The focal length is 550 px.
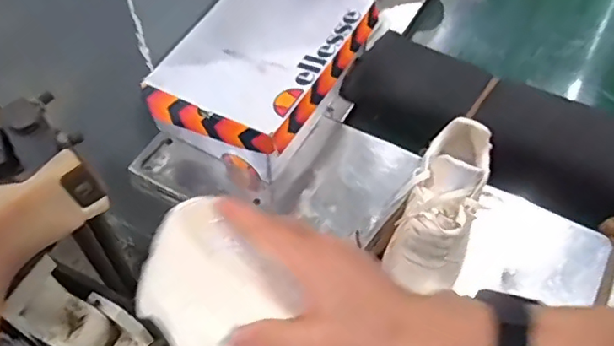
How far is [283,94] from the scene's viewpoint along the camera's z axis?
2.480ft

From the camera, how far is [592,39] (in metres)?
1.03

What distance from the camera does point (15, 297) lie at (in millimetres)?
519

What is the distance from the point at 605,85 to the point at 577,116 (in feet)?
0.69

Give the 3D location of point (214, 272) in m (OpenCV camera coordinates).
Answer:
(-0.063, 0.067, 0.367)

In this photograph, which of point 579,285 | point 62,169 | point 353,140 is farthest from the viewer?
point 353,140

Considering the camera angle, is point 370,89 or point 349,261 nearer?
point 349,261

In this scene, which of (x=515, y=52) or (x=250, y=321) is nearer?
(x=250, y=321)

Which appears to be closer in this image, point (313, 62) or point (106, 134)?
point (313, 62)

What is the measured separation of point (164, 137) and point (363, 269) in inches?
22.20

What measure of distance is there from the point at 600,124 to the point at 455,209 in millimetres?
296

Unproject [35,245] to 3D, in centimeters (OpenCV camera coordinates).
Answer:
(-21.2, 5.7, 41.1)

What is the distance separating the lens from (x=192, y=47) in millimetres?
827

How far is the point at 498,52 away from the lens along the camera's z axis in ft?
3.43

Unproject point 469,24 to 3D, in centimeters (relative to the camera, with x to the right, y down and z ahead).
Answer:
(29.7, -27.3, 107.2)

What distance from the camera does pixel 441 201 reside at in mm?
667

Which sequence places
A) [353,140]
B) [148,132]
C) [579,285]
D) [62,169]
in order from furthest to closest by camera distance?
[148,132], [353,140], [579,285], [62,169]

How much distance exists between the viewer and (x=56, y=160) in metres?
0.41

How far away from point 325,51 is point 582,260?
44.6 centimetres

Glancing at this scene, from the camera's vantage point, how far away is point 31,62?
984mm

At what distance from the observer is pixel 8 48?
39.09 inches

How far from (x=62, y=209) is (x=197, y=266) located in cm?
13.5
